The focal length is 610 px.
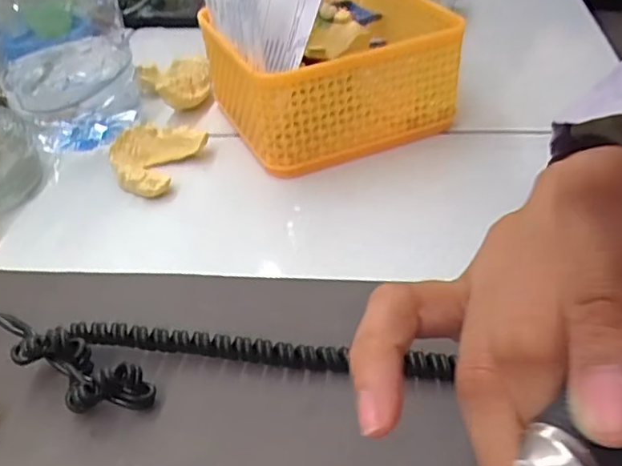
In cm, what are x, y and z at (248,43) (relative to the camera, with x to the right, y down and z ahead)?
(-3.4, -10.2, 33.3)

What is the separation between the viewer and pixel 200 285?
11.54 inches

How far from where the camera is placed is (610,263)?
0.342ft

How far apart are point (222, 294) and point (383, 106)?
145mm

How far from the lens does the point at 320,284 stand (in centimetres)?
28.5

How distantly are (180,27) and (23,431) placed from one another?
42.4cm

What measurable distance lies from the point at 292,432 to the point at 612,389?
13.9cm

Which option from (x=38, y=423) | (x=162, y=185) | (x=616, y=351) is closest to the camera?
(x=616, y=351)

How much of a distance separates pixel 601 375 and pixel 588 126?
0.667 ft

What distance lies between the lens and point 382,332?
144mm

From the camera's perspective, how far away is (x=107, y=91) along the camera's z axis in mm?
424

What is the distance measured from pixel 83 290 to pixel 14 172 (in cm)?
12.5

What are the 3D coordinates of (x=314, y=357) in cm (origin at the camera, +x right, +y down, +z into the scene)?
(0.1, 5.0, 23.9)

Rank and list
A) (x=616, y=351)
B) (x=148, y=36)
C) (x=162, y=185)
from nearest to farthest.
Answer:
1. (x=616, y=351)
2. (x=162, y=185)
3. (x=148, y=36)

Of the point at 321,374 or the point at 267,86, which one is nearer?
the point at 321,374

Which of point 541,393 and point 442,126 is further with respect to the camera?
point 442,126

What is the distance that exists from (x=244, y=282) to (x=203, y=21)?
20.0cm

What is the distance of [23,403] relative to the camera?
0.785ft

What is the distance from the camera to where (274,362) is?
0.243m

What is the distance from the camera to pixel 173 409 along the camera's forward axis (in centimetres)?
23.2

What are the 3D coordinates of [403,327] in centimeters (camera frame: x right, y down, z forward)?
(2.2, 2.3, 14.7)

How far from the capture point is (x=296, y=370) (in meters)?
0.241

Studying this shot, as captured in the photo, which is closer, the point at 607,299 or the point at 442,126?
the point at 607,299
